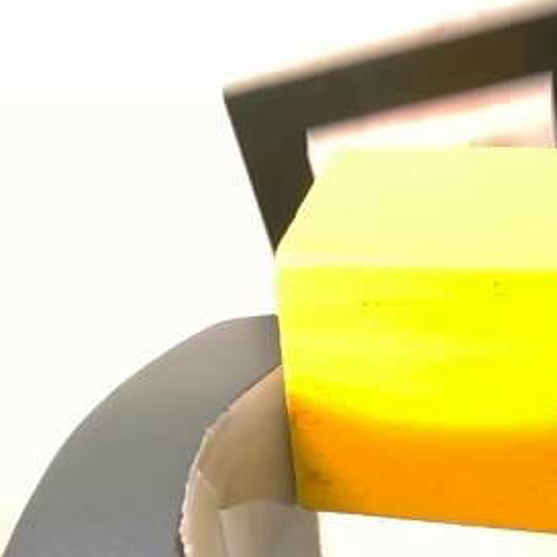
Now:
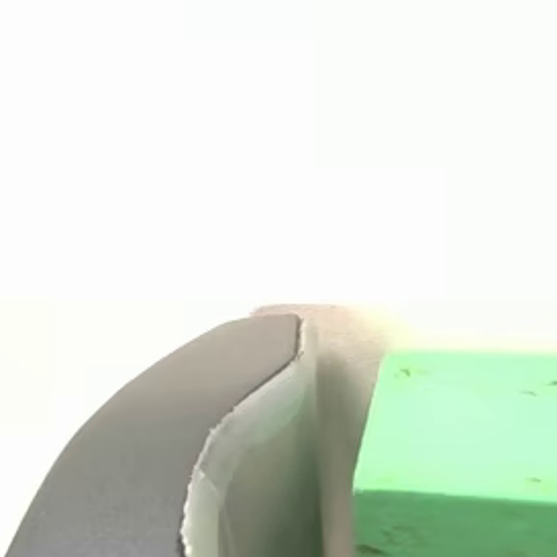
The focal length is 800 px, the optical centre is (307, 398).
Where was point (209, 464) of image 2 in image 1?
moved
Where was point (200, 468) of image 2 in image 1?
moved
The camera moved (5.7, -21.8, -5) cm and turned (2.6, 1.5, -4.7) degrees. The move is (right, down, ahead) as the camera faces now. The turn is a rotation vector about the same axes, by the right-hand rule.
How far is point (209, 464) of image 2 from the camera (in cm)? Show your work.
Same point in image 1: it moved, so can't triangulate
Depth by eye ≈ 8.8 cm
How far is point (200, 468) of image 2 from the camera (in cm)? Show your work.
Same point in image 1: it moved, so can't triangulate
Depth by eye ≈ 8.6 cm
